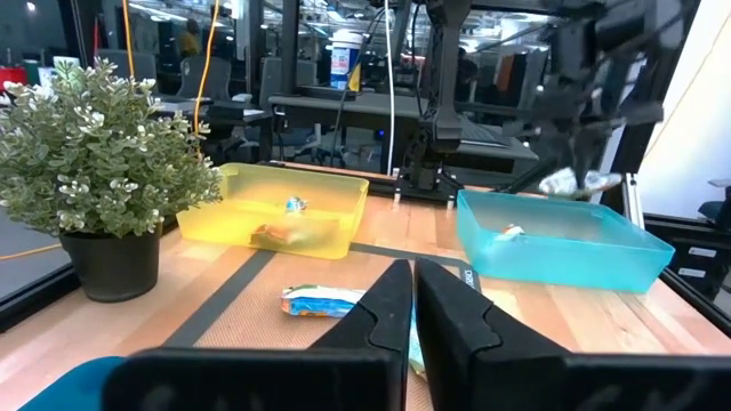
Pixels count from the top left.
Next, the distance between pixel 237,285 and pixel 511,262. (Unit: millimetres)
336 mm
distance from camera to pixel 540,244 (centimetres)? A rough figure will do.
46 cm
